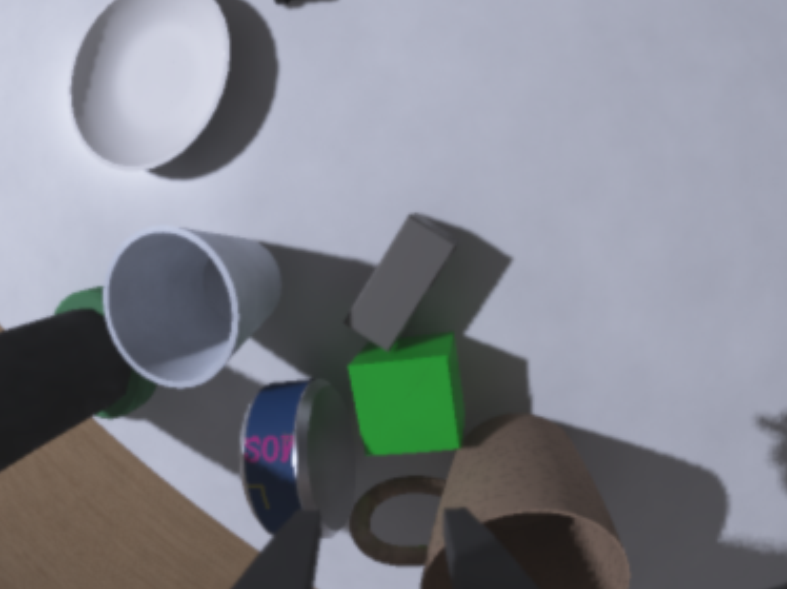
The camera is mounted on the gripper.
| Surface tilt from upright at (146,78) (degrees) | 90 |
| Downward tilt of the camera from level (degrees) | 76 |
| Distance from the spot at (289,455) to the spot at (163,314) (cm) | 10.6 |
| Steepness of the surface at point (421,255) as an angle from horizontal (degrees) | 0 |
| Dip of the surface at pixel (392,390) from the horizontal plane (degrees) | 0 |
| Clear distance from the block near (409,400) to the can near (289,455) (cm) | 1.8 |
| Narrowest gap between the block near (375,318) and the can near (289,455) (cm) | 3.3 |
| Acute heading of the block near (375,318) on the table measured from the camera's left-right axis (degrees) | 59 |
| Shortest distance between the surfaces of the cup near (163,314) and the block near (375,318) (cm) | 4.1 |
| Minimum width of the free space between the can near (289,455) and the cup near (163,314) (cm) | 2.3 |
